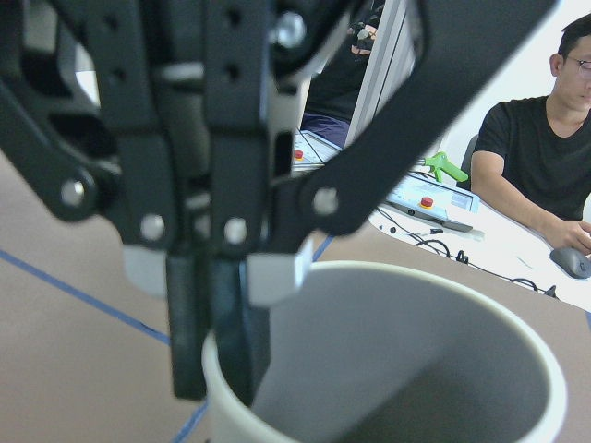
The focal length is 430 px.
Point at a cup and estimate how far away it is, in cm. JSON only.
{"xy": [389, 353], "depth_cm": 17.1}
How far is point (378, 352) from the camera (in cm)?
17.3
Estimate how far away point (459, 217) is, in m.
1.039
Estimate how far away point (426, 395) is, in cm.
16.3
